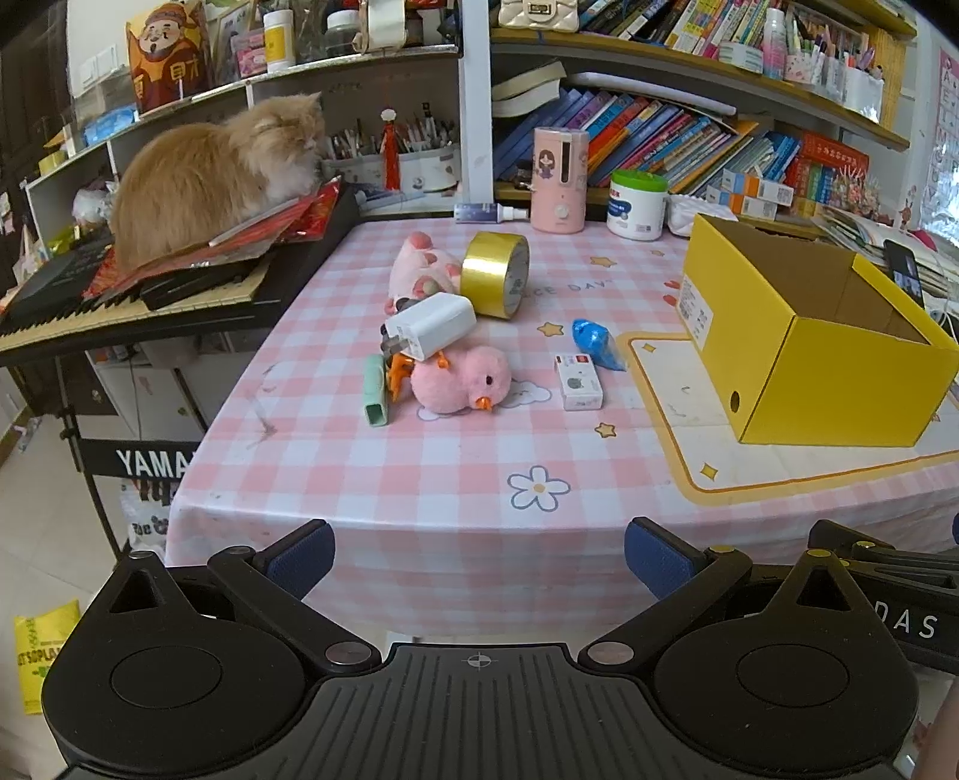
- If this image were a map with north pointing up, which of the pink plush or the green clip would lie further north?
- The pink plush.
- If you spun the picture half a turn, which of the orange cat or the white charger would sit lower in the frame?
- The orange cat.
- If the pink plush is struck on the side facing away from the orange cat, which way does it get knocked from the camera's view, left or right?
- Left.
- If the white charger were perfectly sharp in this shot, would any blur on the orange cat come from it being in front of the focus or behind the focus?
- Behind the focus.
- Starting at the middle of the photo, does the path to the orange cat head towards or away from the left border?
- Towards.
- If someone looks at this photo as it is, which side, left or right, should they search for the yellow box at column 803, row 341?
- Right.
